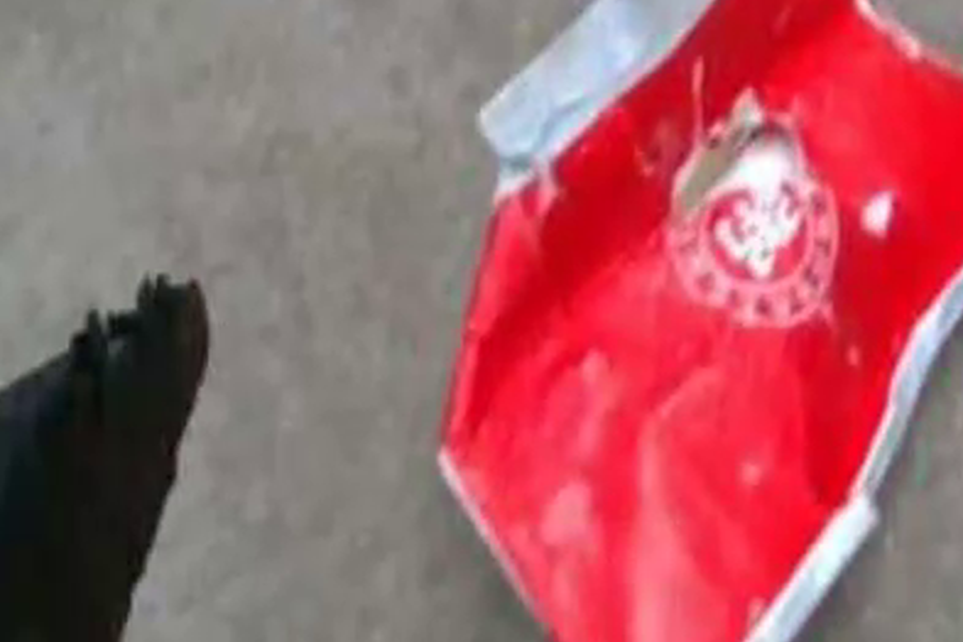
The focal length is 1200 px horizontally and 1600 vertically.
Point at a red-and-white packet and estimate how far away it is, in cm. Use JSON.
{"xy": [765, 197], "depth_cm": 26.5}
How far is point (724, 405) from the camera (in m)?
0.247
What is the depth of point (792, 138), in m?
0.274
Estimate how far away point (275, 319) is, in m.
0.322
